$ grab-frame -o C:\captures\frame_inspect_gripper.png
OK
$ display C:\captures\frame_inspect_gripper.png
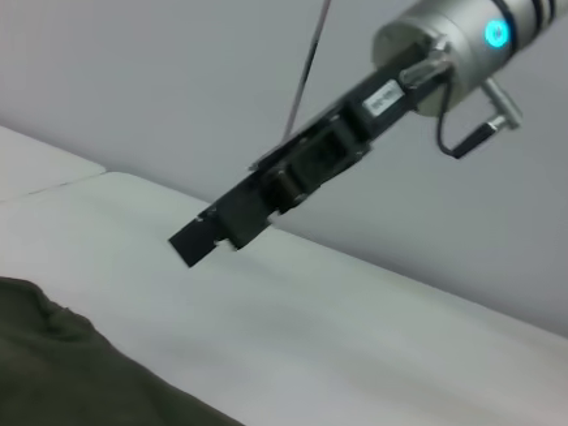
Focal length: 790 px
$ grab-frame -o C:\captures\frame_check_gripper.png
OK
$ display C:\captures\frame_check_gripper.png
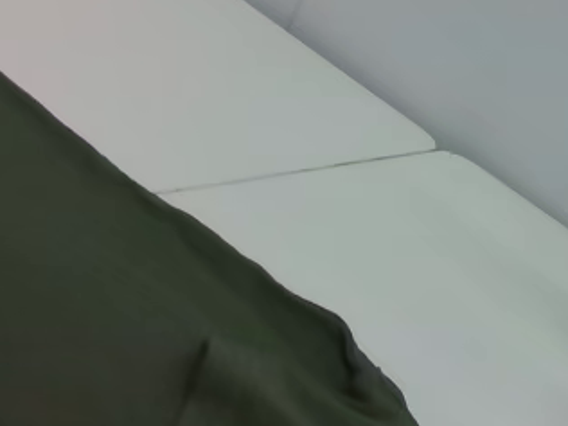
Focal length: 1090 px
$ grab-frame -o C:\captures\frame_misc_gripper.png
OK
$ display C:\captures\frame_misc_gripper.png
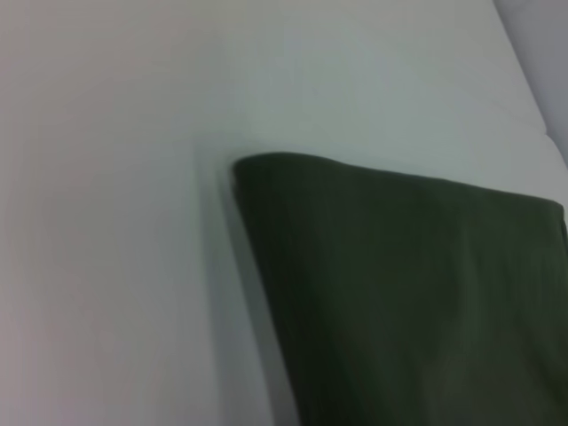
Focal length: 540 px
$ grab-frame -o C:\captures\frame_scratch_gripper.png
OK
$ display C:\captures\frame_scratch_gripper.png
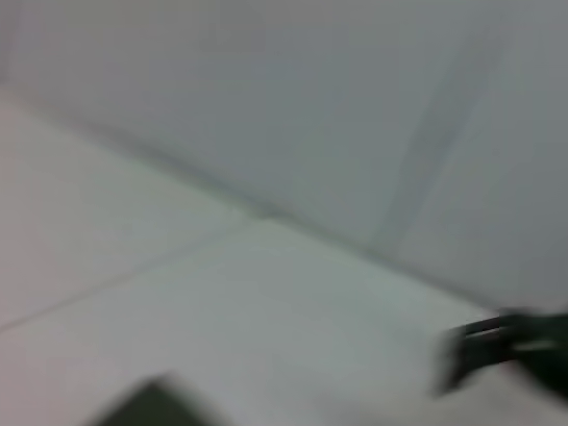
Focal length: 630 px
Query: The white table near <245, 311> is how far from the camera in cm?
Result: About 62.8 cm from the camera.
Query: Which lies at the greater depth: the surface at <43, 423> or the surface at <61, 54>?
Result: It's the surface at <61, 54>.
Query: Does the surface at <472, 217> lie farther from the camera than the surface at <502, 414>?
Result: yes
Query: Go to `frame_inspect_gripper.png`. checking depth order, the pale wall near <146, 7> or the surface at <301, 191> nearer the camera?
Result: Looks like the surface at <301, 191>.
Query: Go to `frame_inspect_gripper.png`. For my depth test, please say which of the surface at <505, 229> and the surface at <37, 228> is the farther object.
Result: That's the surface at <505, 229>.
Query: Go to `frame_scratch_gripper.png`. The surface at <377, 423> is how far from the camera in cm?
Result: 52.5 cm, roughly.
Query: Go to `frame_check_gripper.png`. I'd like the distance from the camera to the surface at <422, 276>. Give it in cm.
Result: Roughly 70.0 cm from the viewpoint.
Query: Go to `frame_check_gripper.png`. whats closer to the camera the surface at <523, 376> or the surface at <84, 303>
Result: Looks like the surface at <84, 303>.
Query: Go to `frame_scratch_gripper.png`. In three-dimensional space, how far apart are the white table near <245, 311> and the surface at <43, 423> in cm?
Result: Roughly 24.8 cm in a straight line.
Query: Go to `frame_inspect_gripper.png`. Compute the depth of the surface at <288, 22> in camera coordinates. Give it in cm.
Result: Its depth is about 83.4 cm.
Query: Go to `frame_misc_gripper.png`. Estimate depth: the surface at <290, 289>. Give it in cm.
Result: Depth: 23.3 cm.
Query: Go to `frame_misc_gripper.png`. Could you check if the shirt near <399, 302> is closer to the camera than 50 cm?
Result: yes
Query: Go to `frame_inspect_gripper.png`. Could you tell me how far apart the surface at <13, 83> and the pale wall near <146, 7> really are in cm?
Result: Around 19.6 cm, point to point.
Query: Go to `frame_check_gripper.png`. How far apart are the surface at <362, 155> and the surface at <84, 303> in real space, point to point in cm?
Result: Straight line: 36.7 cm.
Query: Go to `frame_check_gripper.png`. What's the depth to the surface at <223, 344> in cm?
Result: Approximately 52.0 cm.
